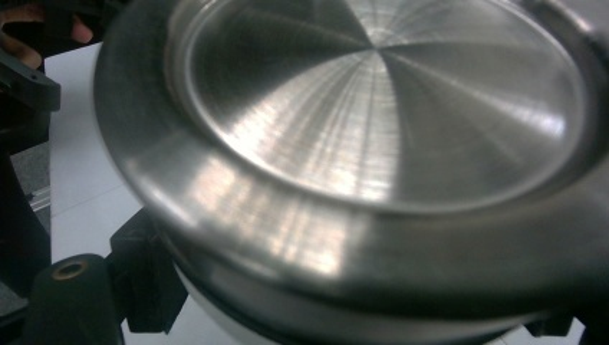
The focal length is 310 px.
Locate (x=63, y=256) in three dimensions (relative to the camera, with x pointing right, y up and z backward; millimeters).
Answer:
(-157, -55, -203)

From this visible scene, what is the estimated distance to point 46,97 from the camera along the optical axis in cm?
17.5

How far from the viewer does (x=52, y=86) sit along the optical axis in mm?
177

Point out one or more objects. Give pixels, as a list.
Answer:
- lid (374, 130)

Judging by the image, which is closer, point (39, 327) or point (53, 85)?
point (39, 327)

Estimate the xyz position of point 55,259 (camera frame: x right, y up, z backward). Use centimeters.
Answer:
(-16.3, -5.7, -20.3)

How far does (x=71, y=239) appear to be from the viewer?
0.210 m

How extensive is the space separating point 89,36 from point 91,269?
0.254 meters

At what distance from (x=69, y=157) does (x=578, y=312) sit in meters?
0.324

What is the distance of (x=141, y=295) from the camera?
70 millimetres

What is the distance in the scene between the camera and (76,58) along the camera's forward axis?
1.183ft

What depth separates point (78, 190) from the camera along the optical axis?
23.8 cm

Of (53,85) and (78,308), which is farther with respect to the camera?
(53,85)

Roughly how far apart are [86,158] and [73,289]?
246 millimetres

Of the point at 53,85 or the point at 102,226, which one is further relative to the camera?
the point at 102,226

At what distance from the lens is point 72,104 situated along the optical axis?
11.96 inches

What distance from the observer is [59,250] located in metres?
0.206
